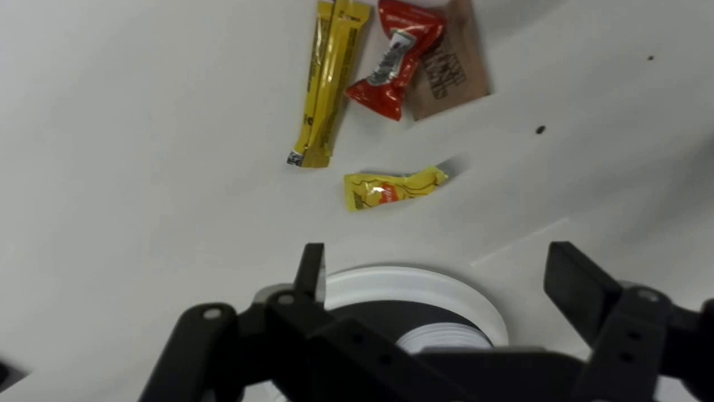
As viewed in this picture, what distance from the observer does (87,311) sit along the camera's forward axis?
1.278ft

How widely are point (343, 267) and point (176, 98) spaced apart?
0.18 meters

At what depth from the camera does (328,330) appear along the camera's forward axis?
95 millimetres

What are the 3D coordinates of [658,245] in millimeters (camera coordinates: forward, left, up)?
(341, -250, -37)

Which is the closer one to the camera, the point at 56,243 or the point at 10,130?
the point at 10,130

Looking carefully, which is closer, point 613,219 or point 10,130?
point 10,130

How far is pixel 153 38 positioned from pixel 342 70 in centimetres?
11.3

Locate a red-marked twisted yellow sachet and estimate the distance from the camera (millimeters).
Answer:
(391,188), 292 millimeters

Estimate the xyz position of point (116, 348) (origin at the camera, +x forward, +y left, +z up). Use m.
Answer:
(0.426, 0.247, -0.152)

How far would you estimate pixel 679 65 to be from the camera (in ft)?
0.84

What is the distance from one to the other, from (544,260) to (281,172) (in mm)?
231

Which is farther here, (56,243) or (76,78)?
(56,243)

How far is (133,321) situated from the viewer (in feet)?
1.31

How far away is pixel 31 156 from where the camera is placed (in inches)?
11.45

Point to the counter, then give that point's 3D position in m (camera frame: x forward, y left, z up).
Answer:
[167,167], at (0.297, 0.136, 0.024)

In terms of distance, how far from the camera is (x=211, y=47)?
0.815ft

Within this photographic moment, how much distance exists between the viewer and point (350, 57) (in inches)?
9.60

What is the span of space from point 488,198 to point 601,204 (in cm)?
8.9

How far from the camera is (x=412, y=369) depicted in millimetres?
80
